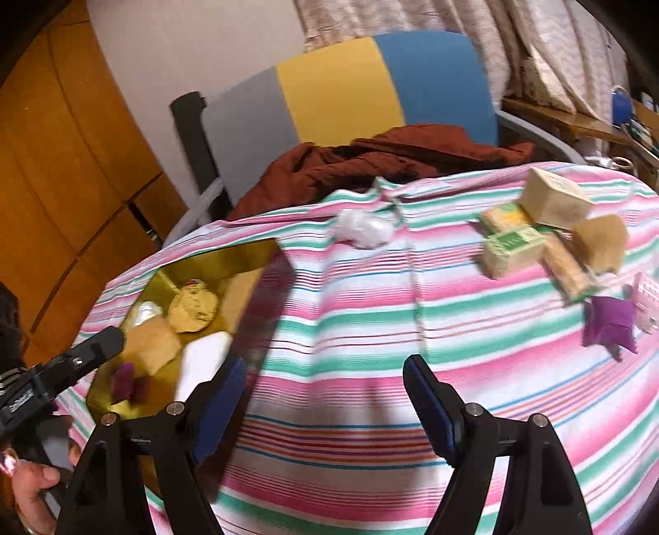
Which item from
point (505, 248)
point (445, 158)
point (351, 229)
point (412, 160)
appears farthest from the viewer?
point (412, 160)

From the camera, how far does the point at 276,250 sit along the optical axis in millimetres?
255

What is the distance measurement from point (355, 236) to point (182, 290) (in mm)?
218

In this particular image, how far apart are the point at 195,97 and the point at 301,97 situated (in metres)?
0.562

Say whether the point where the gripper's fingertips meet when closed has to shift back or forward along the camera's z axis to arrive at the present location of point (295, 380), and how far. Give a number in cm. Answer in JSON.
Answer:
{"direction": "forward", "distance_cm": 8.1}

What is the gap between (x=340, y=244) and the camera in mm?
313

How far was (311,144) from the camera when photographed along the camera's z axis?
56.1 centimetres

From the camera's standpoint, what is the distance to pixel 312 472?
0.483 feet

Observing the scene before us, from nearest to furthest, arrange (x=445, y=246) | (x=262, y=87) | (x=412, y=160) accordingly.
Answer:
(x=445, y=246), (x=412, y=160), (x=262, y=87)

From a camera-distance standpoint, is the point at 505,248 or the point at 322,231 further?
the point at 322,231

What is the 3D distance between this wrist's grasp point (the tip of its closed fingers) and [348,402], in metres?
0.072

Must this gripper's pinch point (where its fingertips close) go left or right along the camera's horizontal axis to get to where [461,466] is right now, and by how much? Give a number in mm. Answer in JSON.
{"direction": "right", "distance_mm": 36}

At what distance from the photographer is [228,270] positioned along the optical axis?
0.338m

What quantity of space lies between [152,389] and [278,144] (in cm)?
87.3

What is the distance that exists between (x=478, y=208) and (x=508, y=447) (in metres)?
0.310

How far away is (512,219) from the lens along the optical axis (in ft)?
0.747

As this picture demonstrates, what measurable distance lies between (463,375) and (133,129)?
1.664 metres

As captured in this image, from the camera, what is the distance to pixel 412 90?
0.626 m

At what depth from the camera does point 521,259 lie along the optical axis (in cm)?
19.1

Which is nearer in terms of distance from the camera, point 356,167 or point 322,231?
point 322,231

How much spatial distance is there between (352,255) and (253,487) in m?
0.255

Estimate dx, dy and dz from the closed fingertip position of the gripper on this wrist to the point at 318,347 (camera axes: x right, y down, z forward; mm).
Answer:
(-6, 19, 99)

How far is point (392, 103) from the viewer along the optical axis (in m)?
0.669

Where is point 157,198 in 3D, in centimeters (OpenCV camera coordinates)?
(-90.5, -48.4, 109.7)

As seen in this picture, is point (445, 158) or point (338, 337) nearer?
point (338, 337)

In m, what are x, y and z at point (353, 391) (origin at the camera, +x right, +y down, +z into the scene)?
(0.023, 0.080, 0.182)

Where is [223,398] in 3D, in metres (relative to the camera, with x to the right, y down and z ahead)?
(-0.039, 0.043, 0.085)
